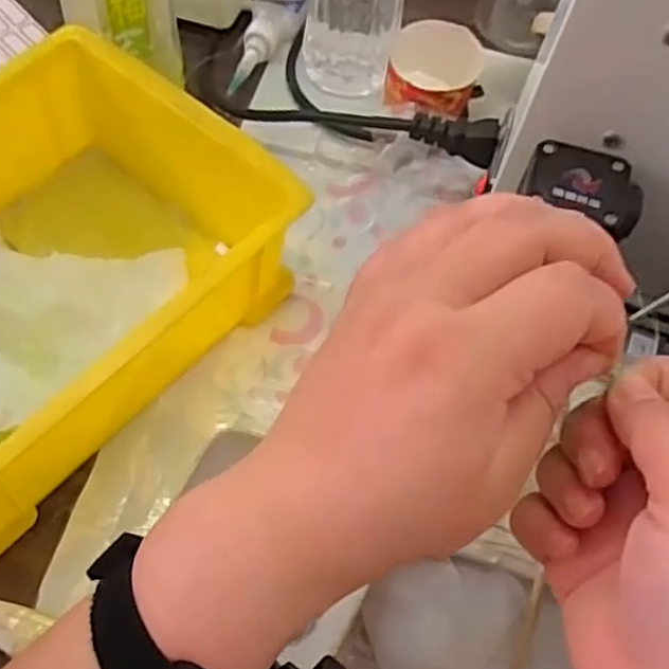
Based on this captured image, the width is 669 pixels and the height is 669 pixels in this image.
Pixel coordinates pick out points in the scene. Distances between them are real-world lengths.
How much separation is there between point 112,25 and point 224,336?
0.575ft

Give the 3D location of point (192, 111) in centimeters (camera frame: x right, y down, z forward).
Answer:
(-7.5, -11.0, 38.9)

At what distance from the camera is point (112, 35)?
417 mm

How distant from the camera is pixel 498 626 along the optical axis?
31.1 centimetres

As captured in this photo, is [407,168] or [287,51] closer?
[407,168]

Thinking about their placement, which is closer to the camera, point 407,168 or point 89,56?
point 89,56

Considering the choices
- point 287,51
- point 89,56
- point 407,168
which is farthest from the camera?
point 287,51

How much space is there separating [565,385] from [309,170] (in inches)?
11.84

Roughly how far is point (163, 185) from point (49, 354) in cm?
12.1

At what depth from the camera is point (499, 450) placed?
0.670 ft

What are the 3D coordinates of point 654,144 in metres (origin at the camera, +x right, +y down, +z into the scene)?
(0.138, -0.079, 0.353)

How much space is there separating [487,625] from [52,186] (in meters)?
0.339

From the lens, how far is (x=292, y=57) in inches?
20.52

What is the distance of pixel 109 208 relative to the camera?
429 mm

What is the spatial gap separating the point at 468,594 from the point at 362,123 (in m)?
0.300

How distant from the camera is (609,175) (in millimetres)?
342

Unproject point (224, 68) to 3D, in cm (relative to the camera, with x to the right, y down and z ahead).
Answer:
(-7.6, -17.2, 51.6)

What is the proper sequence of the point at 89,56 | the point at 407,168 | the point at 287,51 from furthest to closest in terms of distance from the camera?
the point at 287,51, the point at 407,168, the point at 89,56

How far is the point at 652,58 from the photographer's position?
1.059ft

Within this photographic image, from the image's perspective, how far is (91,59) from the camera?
1.356ft

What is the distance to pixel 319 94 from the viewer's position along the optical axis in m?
0.521

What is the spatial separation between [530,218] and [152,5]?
0.960 feet
